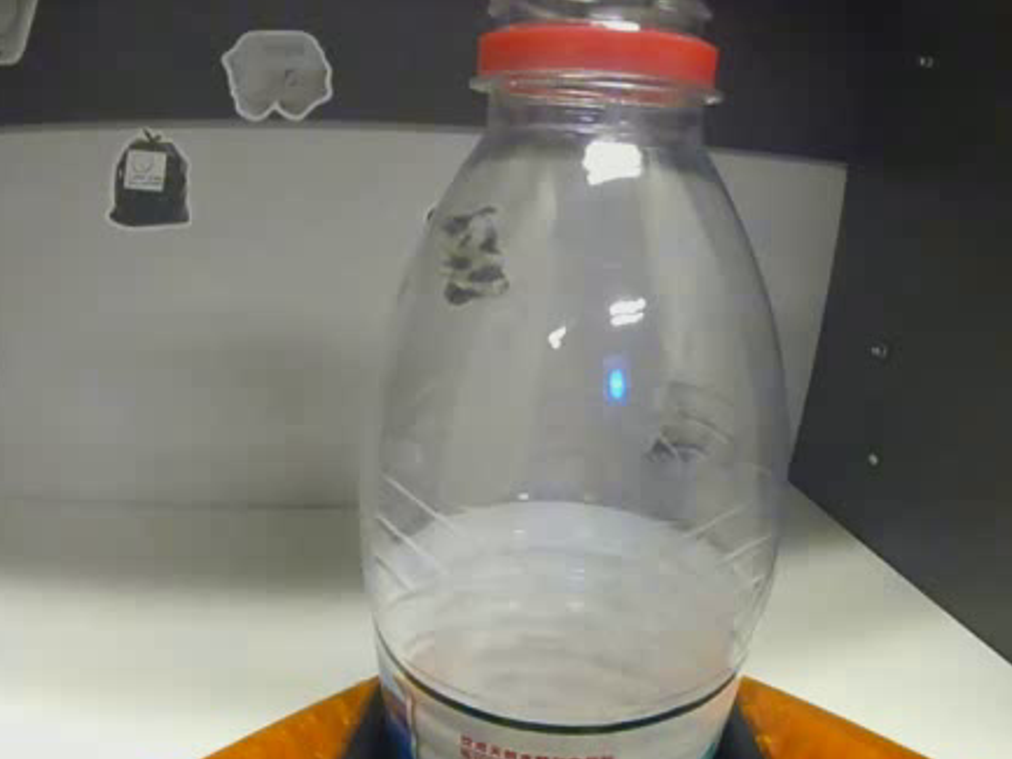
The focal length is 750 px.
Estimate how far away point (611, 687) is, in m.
0.080
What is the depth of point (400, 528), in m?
0.087
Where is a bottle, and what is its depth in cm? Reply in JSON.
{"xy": [573, 479], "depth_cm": 7.7}
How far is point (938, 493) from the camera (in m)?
0.304
